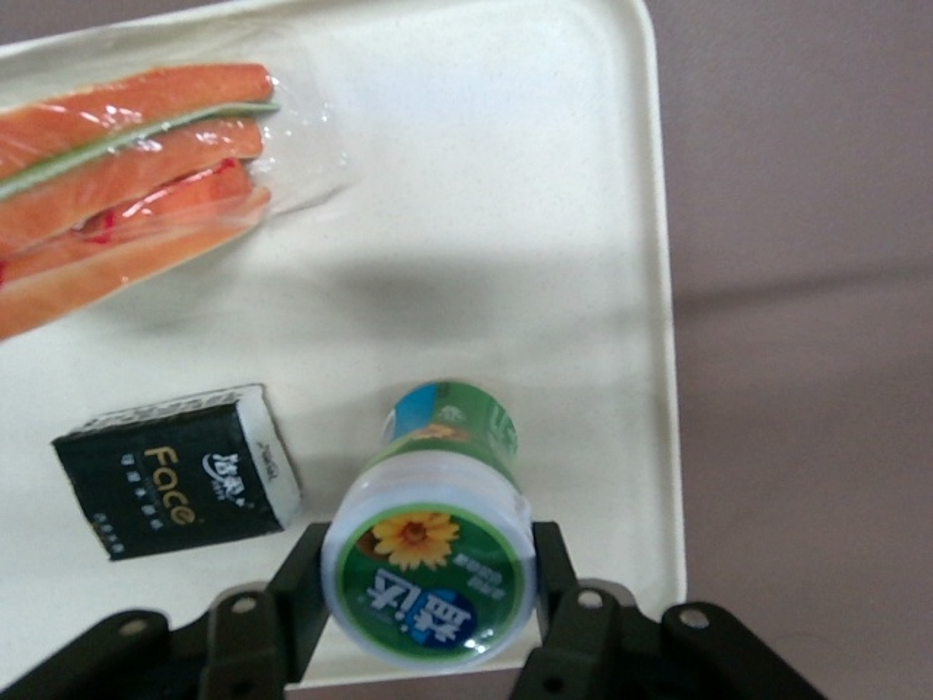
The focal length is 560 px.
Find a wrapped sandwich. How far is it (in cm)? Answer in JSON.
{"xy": [140, 175], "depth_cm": 14.4}
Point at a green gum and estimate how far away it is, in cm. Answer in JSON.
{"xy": [427, 562], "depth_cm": 13.6}
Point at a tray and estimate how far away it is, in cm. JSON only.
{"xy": [554, 292], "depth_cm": 20.3}
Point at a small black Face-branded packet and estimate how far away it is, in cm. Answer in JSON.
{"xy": [177, 468], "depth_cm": 19.8}
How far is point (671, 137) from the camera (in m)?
0.19
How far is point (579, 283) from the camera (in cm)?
20.1
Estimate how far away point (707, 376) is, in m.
0.21
